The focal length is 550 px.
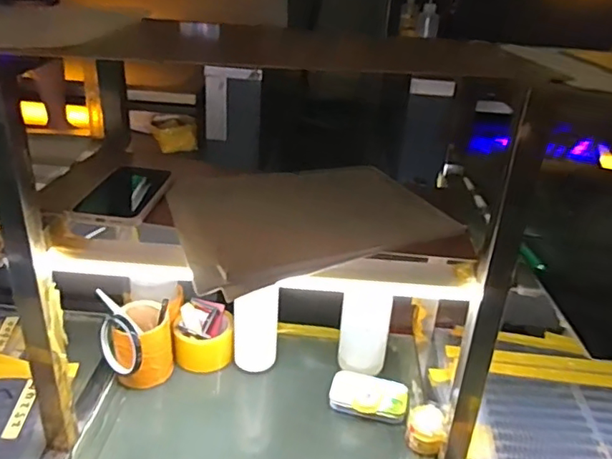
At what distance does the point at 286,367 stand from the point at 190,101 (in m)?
1.002

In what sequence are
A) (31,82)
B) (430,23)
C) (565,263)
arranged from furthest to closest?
(430,23) > (31,82) > (565,263)

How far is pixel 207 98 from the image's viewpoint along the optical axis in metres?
1.620

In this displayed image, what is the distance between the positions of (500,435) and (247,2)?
6.289 ft

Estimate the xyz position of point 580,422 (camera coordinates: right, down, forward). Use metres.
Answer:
(0.411, 0.290, 0.819)

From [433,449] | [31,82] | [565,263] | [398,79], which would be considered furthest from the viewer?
[398,79]

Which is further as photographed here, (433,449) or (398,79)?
(398,79)

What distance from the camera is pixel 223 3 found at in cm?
214.1

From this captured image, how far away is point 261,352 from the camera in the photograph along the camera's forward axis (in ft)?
2.851

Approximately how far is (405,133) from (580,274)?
2.513 ft

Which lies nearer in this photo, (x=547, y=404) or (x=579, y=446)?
(x=579, y=446)

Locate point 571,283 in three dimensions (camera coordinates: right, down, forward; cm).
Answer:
(55.9, 11.3, 114.4)

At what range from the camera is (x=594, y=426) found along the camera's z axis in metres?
0.814

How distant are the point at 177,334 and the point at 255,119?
3.070 feet

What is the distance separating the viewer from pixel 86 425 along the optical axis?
2.480 feet

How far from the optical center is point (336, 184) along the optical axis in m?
0.799

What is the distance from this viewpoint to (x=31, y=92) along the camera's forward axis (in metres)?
1.462

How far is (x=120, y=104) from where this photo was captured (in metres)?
0.798

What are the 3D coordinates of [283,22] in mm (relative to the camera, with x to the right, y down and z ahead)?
(-96, -869, 2267)

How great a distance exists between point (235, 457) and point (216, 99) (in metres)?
1.138

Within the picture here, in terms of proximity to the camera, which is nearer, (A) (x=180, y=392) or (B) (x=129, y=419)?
(B) (x=129, y=419)

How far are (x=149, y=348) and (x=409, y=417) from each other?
0.381 metres

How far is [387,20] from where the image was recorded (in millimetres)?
2427
